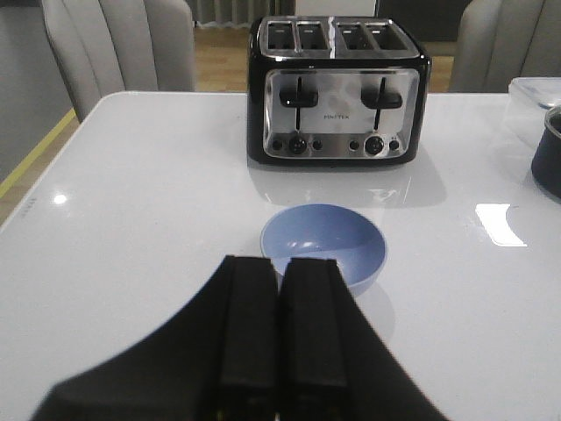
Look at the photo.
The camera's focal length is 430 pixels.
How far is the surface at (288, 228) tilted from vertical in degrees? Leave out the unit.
22
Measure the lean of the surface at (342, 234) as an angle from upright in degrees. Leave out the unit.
29
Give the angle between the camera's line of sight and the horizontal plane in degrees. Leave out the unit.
39
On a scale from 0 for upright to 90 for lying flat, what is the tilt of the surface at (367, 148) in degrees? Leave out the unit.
15
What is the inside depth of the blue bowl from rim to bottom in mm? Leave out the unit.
48
